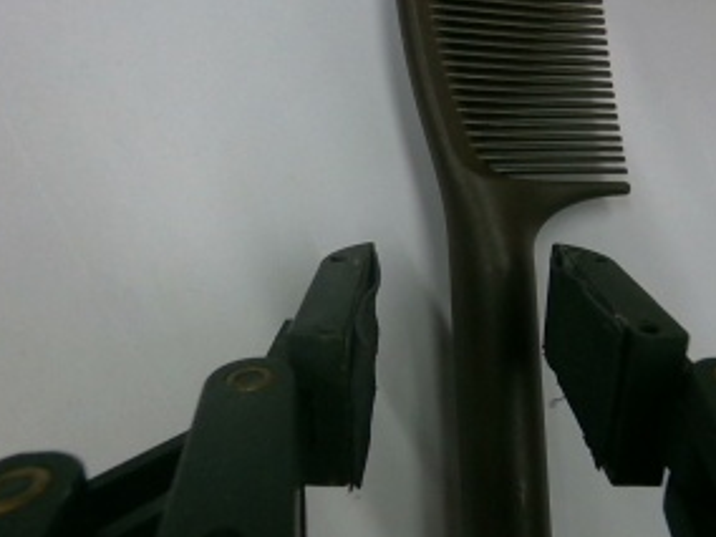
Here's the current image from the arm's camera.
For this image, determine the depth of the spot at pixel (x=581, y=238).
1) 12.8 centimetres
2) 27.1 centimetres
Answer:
1) 12.8 centimetres
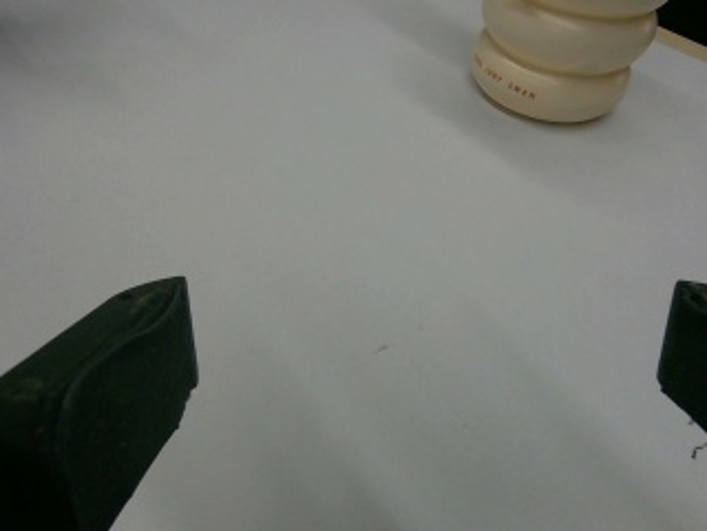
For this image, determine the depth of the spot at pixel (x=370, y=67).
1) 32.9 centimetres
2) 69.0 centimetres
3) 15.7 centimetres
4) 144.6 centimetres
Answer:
1) 32.9 centimetres
